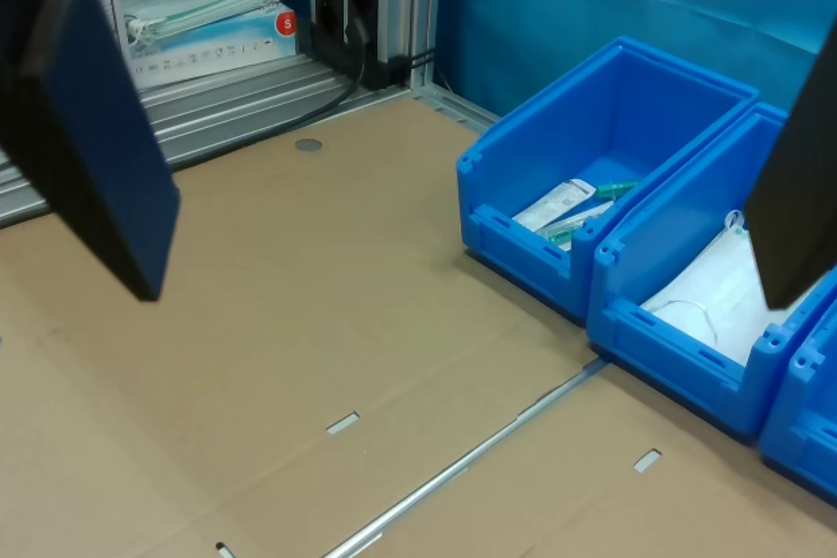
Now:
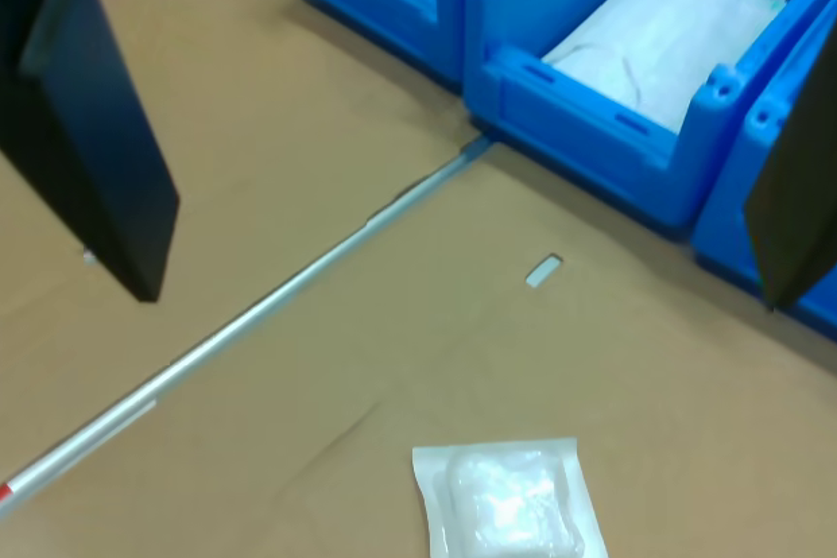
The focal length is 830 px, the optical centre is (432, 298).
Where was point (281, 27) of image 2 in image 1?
[450, 273]
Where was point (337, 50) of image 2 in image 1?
[491, 291]
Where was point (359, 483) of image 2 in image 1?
out of view
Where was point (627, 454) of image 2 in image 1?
out of view
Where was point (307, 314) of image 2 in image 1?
[479, 480]
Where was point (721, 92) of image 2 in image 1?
[773, 342]
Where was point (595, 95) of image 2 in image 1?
[684, 336]
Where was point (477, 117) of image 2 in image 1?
[596, 345]
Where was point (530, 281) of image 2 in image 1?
[637, 467]
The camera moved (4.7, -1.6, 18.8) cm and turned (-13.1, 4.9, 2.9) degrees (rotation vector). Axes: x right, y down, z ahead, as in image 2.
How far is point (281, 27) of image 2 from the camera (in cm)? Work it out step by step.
In image 1: (450, 273)
Lens distortion: small
With the camera's turn undone = (450, 273) rotated by (13.1, -4.9, -2.9) degrees = (372, 79)
Parallax in x = 372 - 281 = 91 px
Pixels from centre = 372 - 432 = -60 px
Depth = (focal length × move right - pixels from centre × move ahead) / parallax = (830 × 4.7 - (-60) × 18.8) / 91 = (3901 - (-1128)) / 91 = 5029 / 91 = 55.3 cm
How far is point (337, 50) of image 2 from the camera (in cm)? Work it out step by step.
In image 1: (491, 291)
Lens distortion: small
With the camera's turn undone = (491, 291) rotated by (13.1, -4.9, -2.9) degrees = (415, 96)
Parallax in x = 415 - 337 = 78 px
Pixels from centre = 415 - 432 = -17 px
Depth = (focal length × move right - pixels from centre × move ahead) / parallax = (830 × 4.7 - (-17) × 18.8) / 78 = (3901 - (-319.6)) / 78 = 4220.6 / 78 = 54.1 cm
